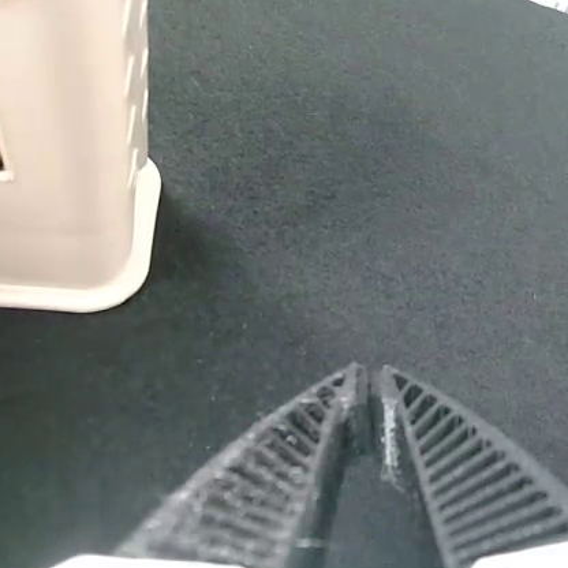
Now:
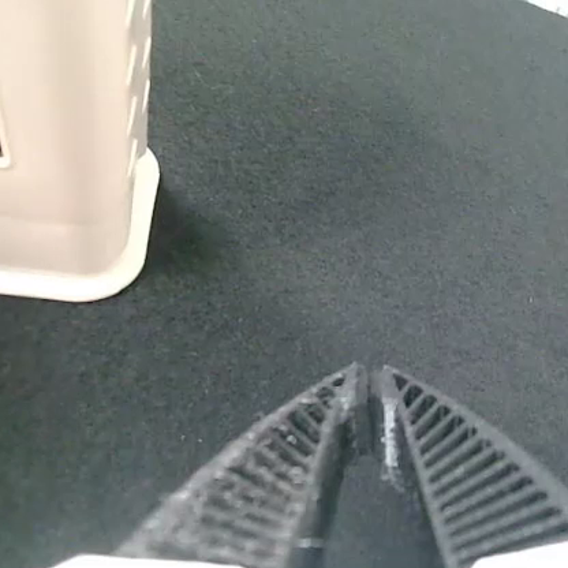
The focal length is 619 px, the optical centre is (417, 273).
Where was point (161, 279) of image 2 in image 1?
[165, 287]
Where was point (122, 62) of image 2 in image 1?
[117, 74]
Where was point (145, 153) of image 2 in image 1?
[146, 163]
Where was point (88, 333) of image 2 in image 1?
[94, 343]
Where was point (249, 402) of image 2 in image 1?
[255, 407]
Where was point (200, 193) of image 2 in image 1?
[201, 200]
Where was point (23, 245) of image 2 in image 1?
[28, 258]
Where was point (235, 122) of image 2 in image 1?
[235, 129]
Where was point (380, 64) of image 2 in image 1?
[378, 66]
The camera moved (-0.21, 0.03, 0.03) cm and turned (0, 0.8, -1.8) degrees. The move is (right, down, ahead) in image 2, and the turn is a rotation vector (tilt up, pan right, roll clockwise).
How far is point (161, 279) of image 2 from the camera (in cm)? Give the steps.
In image 1: (165, 287)
Lens distortion: small
Corrected for the turn = (165, 287) rotated by (0, -0.8, 1.8) degrees = (155, 279)
Shift in x = 155 - 161 = -6 px, too small to triangulate
Depth ~ 19.5 cm
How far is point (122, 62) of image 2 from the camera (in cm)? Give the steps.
In image 1: (117, 74)
Lens distortion: small
Corrected for the turn = (117, 74) rotated by (0, -0.8, 1.8) degrees = (113, 63)
Shift in x = 113 - 122 = -9 px, too small to triangulate
Depth ~ 13.4 cm
